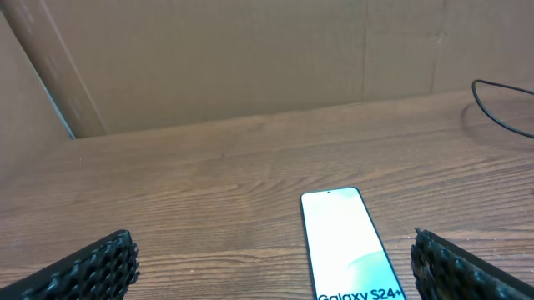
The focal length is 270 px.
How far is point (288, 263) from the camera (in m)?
0.278
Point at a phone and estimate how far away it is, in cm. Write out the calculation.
Pixel: (353, 273)
Edge pixels: (308, 252), (380, 242)
Apparent span = sqrt((380 - 308)^2 + (252 - 242)^2) = 73 px
Real span ≈ 7.3 cm
Distance from the camera = focal length * real span / apparent span = 270 * 7.3 / 73 = 27.0 cm
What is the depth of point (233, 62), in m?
0.580
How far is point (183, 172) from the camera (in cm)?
46.2
